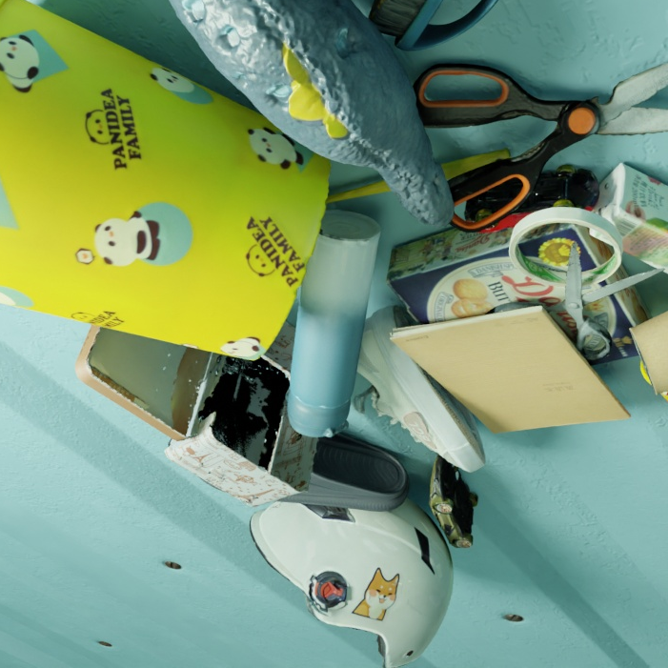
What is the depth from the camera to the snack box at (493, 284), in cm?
79.5
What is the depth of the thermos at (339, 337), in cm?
80.6
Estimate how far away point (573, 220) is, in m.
0.68
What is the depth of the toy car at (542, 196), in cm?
70.0
